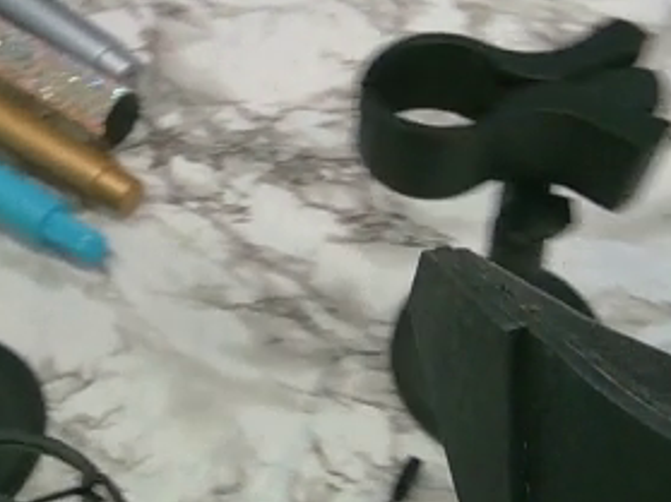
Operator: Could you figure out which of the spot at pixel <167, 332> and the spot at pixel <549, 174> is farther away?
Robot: The spot at pixel <167, 332>
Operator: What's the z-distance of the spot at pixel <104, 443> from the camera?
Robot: 0.510 metres
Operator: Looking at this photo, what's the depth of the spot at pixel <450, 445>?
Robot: 0.141 metres
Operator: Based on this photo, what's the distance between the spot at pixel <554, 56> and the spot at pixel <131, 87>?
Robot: 0.361 metres
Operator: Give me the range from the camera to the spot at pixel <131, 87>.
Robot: 0.612 metres
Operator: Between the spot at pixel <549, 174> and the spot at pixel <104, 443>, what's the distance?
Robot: 0.296 metres
